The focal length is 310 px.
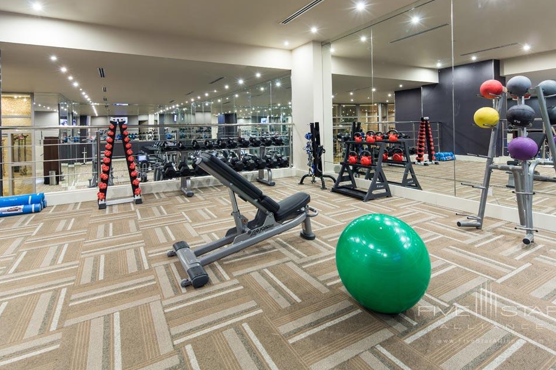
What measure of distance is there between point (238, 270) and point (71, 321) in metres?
0.99

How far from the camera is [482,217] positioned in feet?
9.71

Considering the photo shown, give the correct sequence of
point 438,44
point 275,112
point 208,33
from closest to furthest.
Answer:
point 438,44, point 208,33, point 275,112

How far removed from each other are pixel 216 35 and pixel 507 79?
4406 millimetres

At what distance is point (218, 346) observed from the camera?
1.46 metres

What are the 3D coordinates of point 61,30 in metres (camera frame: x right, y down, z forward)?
(-3.22, -2.30, 4.70)

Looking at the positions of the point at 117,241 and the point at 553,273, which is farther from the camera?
the point at 117,241

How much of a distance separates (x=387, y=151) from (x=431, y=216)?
1.58 meters

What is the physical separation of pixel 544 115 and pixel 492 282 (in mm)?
1641

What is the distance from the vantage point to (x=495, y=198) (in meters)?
3.43

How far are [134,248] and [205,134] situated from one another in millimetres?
7112

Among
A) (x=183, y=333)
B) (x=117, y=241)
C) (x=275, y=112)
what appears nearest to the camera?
(x=183, y=333)

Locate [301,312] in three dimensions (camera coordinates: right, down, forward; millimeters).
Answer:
(130, 690, 1703)

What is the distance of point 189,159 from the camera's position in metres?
5.88

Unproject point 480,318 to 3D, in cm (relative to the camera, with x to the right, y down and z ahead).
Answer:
(104, 69, 160)

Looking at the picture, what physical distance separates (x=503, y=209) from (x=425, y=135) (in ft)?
4.88

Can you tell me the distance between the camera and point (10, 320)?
5.58 feet

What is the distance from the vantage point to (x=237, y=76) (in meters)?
7.51

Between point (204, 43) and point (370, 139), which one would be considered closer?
point (370, 139)

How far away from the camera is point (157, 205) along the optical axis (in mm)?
4266

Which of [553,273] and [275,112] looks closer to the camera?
[553,273]

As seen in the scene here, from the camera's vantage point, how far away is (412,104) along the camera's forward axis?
15.4 feet

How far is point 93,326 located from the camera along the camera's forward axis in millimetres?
1643
